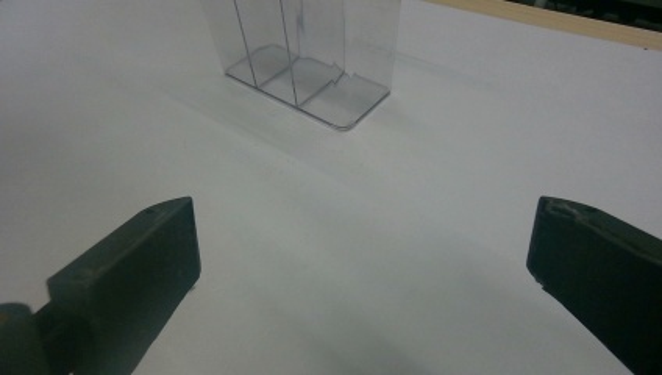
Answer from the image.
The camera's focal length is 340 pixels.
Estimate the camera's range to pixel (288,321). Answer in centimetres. 14.5 centimetres
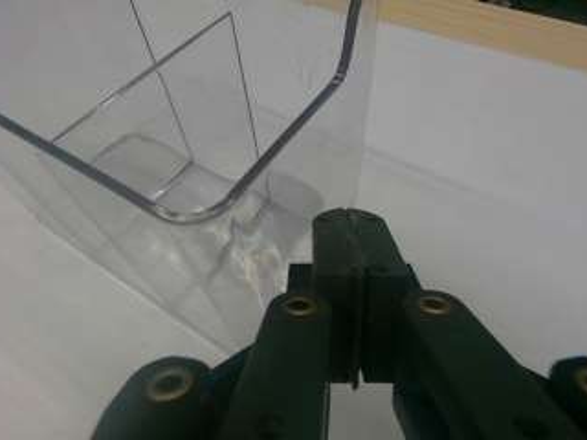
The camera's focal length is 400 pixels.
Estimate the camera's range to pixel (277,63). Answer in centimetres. 22.9 centimetres
